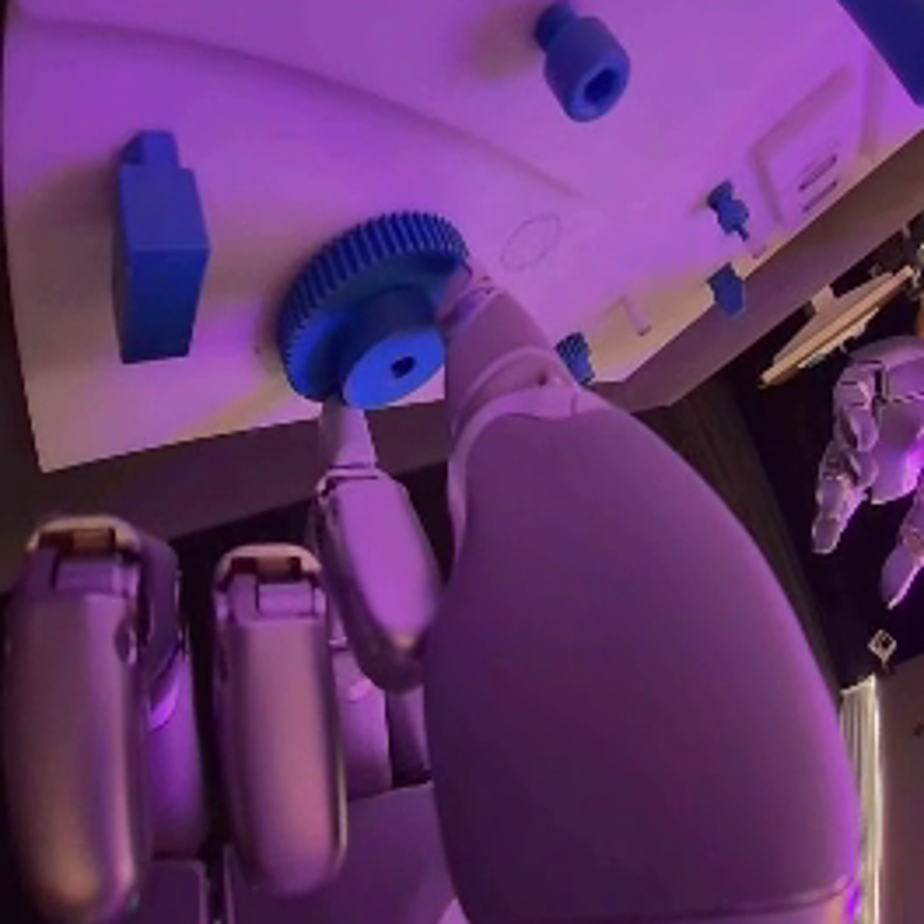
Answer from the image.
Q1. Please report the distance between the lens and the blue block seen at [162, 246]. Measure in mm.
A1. 55

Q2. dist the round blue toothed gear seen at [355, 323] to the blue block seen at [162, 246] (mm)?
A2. 61

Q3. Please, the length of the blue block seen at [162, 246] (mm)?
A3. 31

